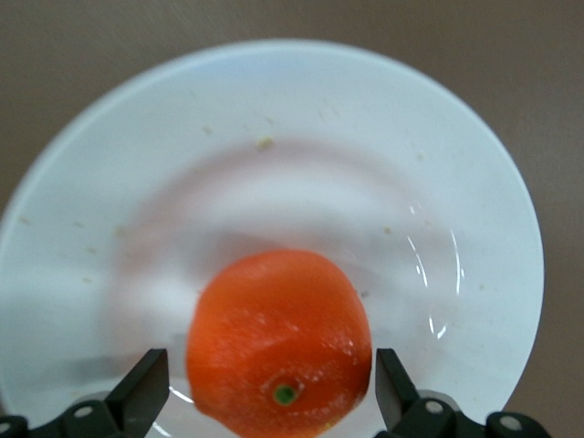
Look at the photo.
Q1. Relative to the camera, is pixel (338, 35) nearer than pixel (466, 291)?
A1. yes

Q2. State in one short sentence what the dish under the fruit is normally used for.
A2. It is normally used for serving food.

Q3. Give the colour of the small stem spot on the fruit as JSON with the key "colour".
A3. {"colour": "green"}

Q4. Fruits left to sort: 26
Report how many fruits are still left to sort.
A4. 26 fruits

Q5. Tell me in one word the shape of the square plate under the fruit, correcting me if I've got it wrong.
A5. Round

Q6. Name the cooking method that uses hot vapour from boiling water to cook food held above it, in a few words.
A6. It is called steaming

